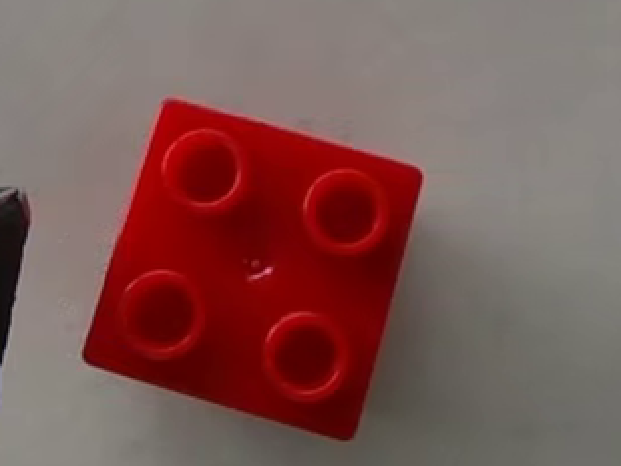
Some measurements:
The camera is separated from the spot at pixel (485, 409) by 5 inches.
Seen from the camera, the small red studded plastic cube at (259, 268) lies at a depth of 4 inches.
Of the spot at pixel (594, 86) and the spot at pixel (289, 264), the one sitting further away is the spot at pixel (594, 86).
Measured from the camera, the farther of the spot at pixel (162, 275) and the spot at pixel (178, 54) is the spot at pixel (178, 54).
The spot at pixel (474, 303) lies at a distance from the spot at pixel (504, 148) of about 1 inch.
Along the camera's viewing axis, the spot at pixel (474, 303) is 5 inches out.
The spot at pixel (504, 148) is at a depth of 5 inches.
